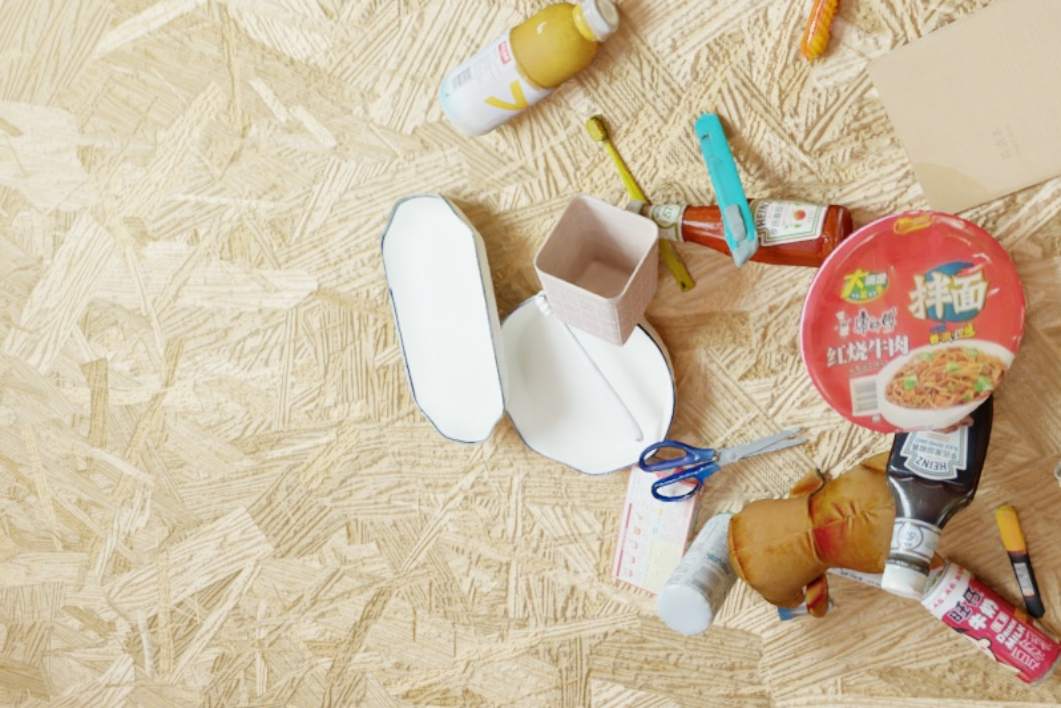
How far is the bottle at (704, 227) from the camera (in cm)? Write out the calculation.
Edge pixels: (626, 208), (853, 224)
True size ≈ 20.5 cm
Apparent size = sqrt((853 - 626)^2 + (224 - 208)^2) = 228 px
Focal length ≈ 1220 px
Distance from the camera = focal length * true size / apparent size = 1220 * 20.5 / 228 = 109.7 cm
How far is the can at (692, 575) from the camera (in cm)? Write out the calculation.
Edge pixels: (731, 514), (661, 619)
True size ≈ 12.6 cm
Apparent size = sqrt((731 - 661)^2 + (619 - 514)^2) = 126 px
Distance from the camera = focal length * true size / apparent size = 1220 * 12.6 / 126 = 122.0 cm
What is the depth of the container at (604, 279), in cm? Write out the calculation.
Edge pixels: (623, 209), (575, 329)
True size ≈ 12.0 cm
Apparent size = sqrt((623 - 575)^2 + (329 - 209)^2) = 129 px
Distance from the camera = focal length * true size / apparent size = 1220 * 12.0 / 129 = 113.5 cm
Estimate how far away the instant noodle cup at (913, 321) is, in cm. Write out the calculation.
Edge pixels: (800, 321), (1024, 321)
True size ≈ 19.1 cm
Apparent size = 1024 - 800 = 224 px
Distance from the camera = focal length * true size / apparent size = 1220 * 19.1 / 224 = 104.0 cm
